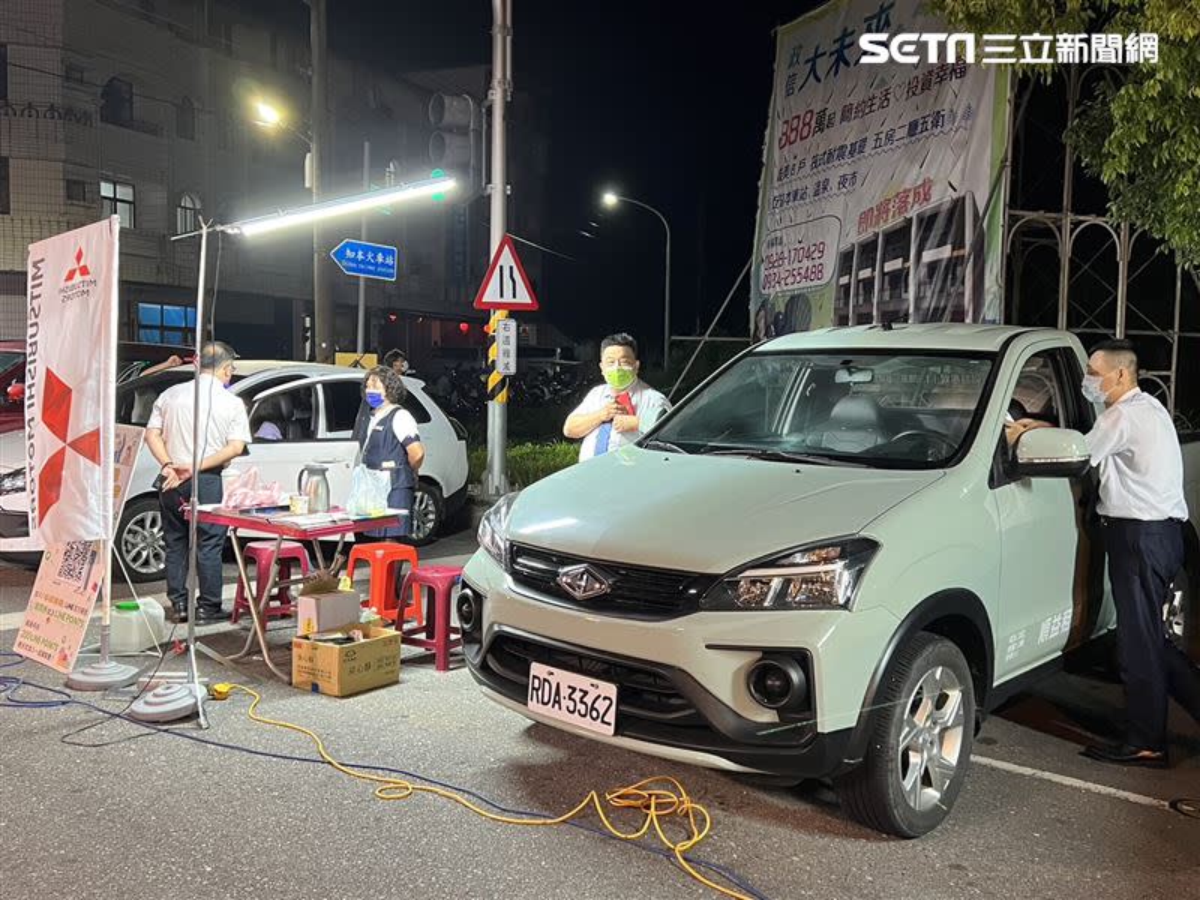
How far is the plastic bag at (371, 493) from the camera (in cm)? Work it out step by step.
Edges: (363, 463), (363, 516)
Physical span ≈ 29.0 cm
Span in pixels = 516 - 463 = 53 px
Focal length ≈ 1070 px
Distance = focal length * physical span / span in pixels = 1070 * 29.0 / 53 = 585.5 cm
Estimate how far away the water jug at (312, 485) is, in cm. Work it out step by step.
Edges: (313, 464), (313, 513)
Physical span ≈ 26.2 cm
Span in pixels = 513 - 464 = 49 px
Distance = focal length * physical span / span in pixels = 1070 * 26.2 / 49 = 572.1 cm
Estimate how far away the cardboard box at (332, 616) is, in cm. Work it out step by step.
Edges: (296, 616), (361, 608)
Physical span ≈ 33.5 cm
Span in pixels = sqrt((361 - 296)^2 + (616 - 608)^2) = 65 px
Distance = focal length * physical span / span in pixels = 1070 * 33.5 / 65 = 551.5 cm
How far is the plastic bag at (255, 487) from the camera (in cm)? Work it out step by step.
Edges: (222, 494), (288, 494)
Physical span ≈ 36.4 cm
Span in pixels = 288 - 222 = 66 px
Distance = focal length * physical span / span in pixels = 1070 * 36.4 / 66 = 590.1 cm
